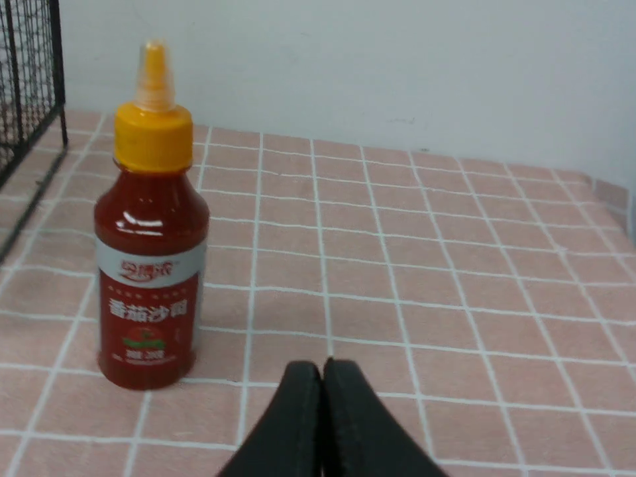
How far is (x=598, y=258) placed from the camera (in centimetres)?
53.5

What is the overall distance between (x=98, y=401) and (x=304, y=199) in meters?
0.258

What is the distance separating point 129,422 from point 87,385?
0.113 feet

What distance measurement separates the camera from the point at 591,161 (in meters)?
0.649

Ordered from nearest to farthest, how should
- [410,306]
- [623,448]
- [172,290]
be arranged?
[623,448]
[172,290]
[410,306]

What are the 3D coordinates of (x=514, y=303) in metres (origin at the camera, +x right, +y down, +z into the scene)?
(0.149, 0.049, 0.465)

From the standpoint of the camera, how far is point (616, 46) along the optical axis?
57.7 cm

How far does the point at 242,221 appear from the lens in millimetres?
480

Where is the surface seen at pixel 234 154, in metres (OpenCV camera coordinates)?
(-0.078, -0.079, 0.564)

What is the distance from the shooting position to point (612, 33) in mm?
569

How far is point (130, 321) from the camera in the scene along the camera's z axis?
30.8 centimetres

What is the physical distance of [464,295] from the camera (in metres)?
0.460

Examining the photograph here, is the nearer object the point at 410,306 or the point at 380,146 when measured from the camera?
the point at 410,306

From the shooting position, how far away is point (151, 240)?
0.927 ft

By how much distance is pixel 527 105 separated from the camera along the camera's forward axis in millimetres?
609

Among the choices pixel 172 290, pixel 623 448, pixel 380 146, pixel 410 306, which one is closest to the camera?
pixel 623 448

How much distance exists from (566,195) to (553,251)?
110 mm

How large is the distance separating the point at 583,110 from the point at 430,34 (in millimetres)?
180

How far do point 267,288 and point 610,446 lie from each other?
0.352 meters

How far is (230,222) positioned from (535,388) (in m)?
0.395

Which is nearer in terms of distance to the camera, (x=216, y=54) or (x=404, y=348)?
(x=404, y=348)

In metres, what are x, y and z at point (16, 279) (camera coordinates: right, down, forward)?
(-0.196, 0.027, 0.384)
